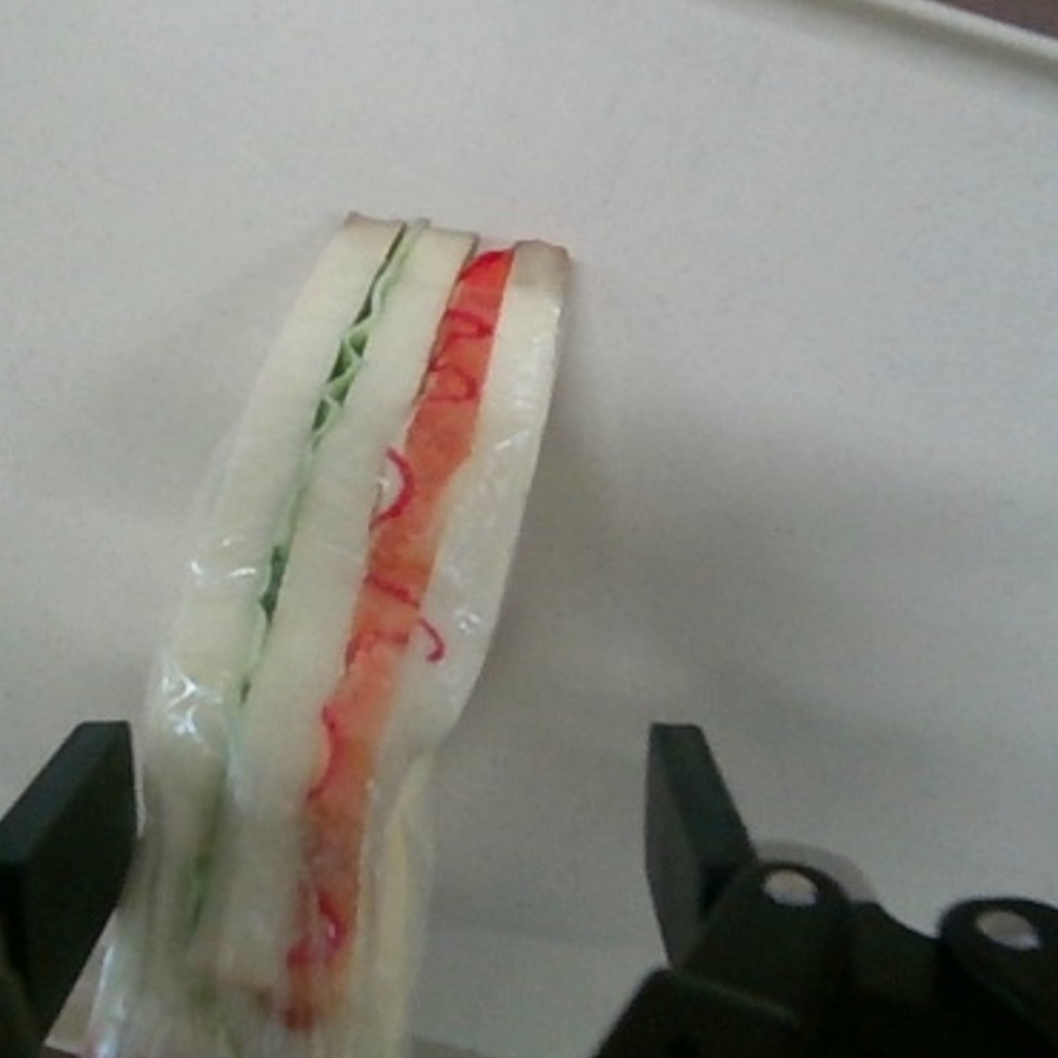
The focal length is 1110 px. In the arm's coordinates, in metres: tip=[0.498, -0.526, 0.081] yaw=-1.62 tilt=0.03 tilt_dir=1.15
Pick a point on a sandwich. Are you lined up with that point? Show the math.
Sandwich: at (367, 621)
Spot straight below the gripper: (397, 758)
Offset right in the picture ≈ -0.005 m
Offset up in the picture ≈ 0.017 m
Picture right, in the arm's axes = (cos(yaw), sin(yaw)) = (cos(-1.62), sin(-1.62)) = (-0.049, -0.999)
Picture up, in the arm's axes = (-sin(yaw), cos(yaw)) = (0.999, -0.049)
Move = offset right × picture right + offset up × picture up = -0.005 × (-0.049, -0.999) + 0.017 × (0.999, -0.049) = (0.017, 0.004) m
Goal = tip + move = (0.498, -0.526) + (0.017, 0.004) = (0.515, -0.522) m
Length of the move = √(0.017² + 0.004²) = 0.017 m
Lined up (within 0.02 m)? 0.017 < 0.02, so yes
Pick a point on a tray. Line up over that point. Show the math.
Tray: at (933, 447)
Spot straight below the gripper: (397, 758)
Offset right in the picture ≈ 0.105 m
Offset up in the picture ≈ 0.031 m
Picture right, in the arm's axes = (cos(yaw), sin(yaw)) = (cos(-1.62), sin(-1.62)) = (-0.049, -0.999)
Picture up, in the arm's axes = (-sin(yaw), cos(yaw)) = (0.999, -0.049)
Move = offset right × picture right + offset up × picture up = 0.105 × (-0.049, -0.999) + 0.031 × (0.999, -0.049) = (0.026, -0.106) m
Goal = tip + move = (0.498, -0.526) + (0.026, -0.106) = (0.524, -0.632) m
Length of the move = √(0.026² + (-0.106)²) = 0.109 m
Already lined up (within 0.02 m)? 0.109 ≥ 0.02, so no
